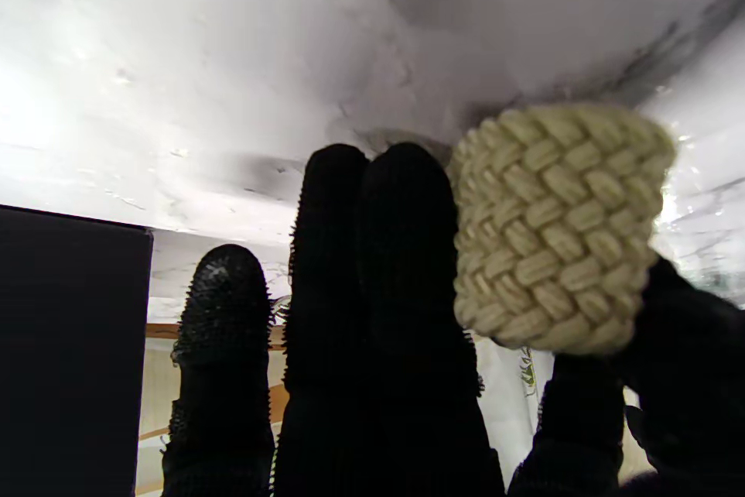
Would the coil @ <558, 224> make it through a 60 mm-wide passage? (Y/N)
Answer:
Y
